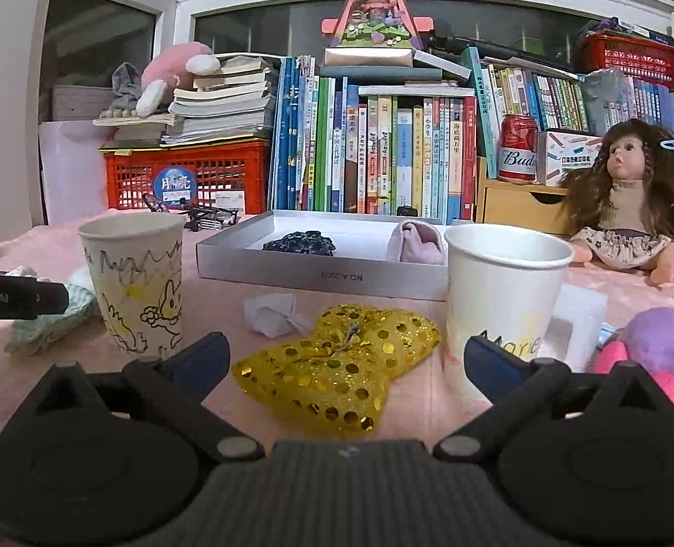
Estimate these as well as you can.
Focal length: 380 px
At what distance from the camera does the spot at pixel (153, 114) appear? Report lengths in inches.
Looks like 23.8 in.
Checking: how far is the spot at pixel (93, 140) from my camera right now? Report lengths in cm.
About 65.2 cm.
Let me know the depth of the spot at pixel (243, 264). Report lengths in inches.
Looks like 14.2 in.
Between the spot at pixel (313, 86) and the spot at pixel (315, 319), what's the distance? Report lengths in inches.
~18.4 in
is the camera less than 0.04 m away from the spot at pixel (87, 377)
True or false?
False
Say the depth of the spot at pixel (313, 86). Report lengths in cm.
About 60.4 cm from the camera.
